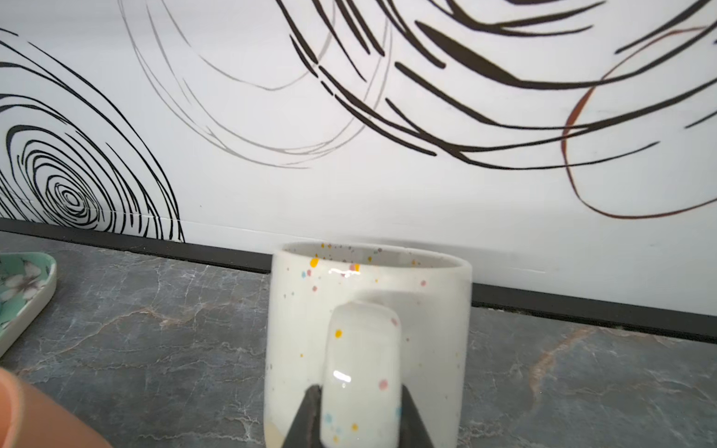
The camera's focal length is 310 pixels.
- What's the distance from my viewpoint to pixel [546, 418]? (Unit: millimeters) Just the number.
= 188
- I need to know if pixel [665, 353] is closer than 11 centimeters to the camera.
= no
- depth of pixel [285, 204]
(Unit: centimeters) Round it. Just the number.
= 29
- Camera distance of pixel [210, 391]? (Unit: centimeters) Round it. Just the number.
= 21
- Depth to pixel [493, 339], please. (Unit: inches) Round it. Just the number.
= 9
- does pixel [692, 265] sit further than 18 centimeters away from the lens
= yes
